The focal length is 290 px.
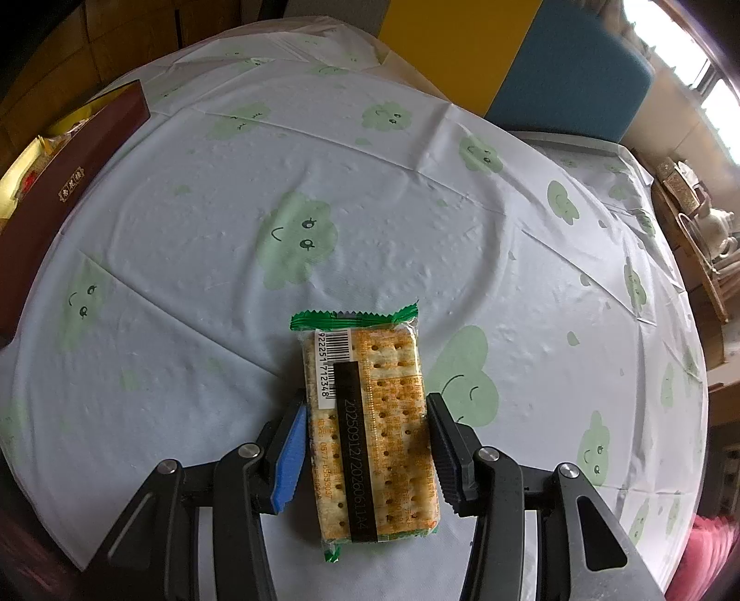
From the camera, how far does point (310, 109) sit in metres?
0.198

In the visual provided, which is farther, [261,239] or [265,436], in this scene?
[261,239]

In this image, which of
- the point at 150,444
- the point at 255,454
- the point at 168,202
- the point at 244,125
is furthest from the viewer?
the point at 244,125

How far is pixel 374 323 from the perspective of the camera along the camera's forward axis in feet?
0.384

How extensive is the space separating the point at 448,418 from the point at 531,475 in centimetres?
3.7

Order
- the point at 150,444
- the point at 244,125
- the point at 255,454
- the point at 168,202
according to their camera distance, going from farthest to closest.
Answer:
the point at 244,125 → the point at 168,202 → the point at 150,444 → the point at 255,454

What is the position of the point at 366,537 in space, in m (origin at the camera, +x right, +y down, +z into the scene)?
(0.000, 0.081, 0.084)

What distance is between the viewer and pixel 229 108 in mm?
185

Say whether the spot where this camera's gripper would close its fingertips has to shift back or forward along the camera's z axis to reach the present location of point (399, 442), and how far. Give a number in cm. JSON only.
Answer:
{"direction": "back", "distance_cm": 2.9}

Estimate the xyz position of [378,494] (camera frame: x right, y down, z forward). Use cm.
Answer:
(0.4, 6.4, 9.2)

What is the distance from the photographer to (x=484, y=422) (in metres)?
0.129

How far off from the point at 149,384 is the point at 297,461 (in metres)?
0.084

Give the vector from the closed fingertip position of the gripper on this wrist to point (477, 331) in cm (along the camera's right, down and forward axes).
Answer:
(5.9, -3.1, 1.8)

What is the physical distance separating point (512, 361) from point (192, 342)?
0.168 metres

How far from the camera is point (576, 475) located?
59mm

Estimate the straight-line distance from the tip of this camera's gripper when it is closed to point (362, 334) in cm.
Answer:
3.5

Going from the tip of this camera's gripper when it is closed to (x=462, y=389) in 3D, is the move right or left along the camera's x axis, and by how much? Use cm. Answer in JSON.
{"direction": "right", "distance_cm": 4.6}

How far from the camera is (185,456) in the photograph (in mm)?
97

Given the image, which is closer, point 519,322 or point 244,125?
point 519,322

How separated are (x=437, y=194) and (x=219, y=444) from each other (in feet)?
0.651

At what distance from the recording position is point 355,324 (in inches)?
4.60

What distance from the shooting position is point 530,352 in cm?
14.9

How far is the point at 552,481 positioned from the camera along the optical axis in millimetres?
65

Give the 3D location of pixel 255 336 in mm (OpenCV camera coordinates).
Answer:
(-52, 7, 125)

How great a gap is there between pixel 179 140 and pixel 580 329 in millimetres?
350

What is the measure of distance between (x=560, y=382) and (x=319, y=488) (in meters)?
0.151

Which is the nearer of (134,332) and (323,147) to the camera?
(134,332)
